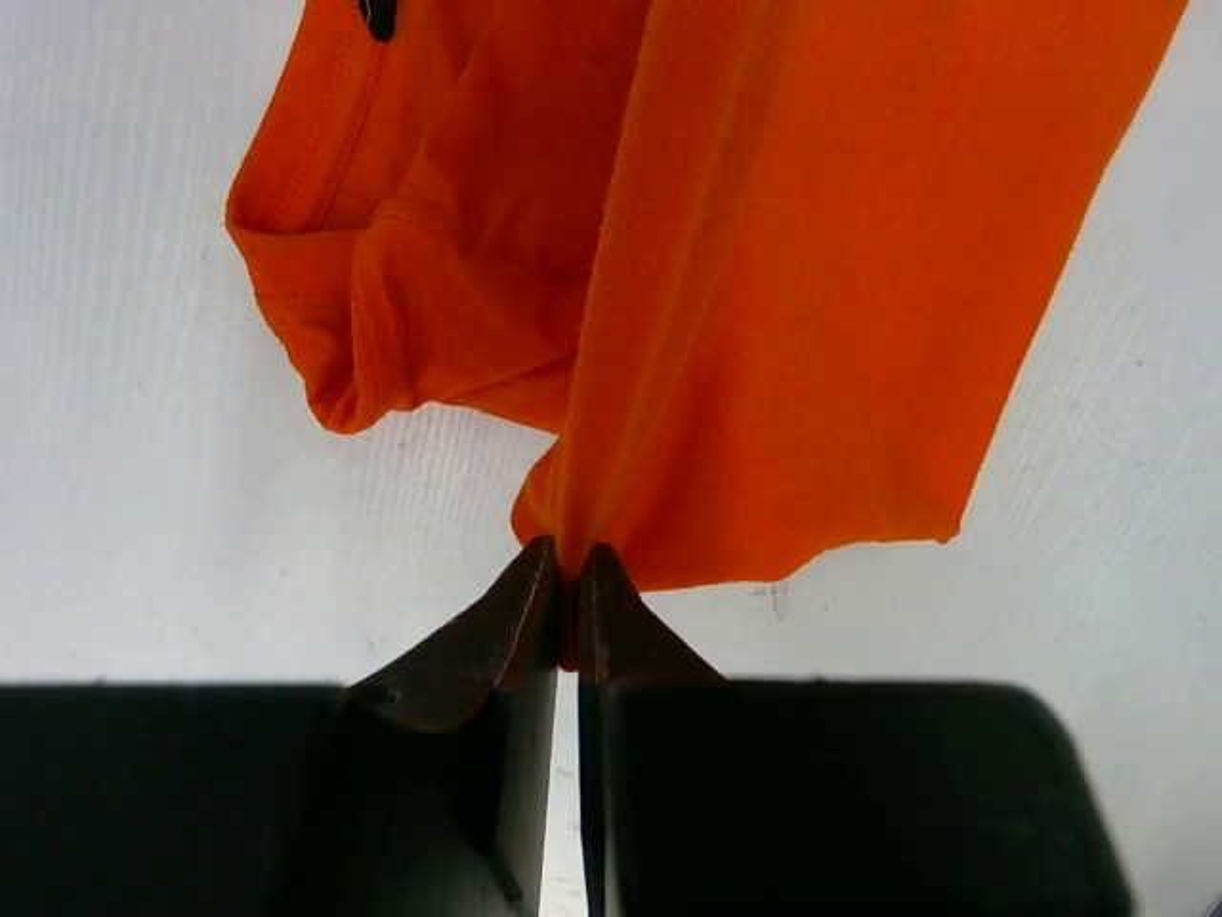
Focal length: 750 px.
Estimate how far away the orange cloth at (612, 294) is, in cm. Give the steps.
True span ≈ 24.0 cm
Endpoints: (256, 294), (1049, 294)
Span in pixels = 1049 − 256 = 793 px
Depth = focal length × true span / span in pixels = 750 × 24.0 / 793 = 22.7 cm
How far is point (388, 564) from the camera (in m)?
0.253
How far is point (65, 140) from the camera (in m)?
0.197
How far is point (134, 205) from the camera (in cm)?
20.4
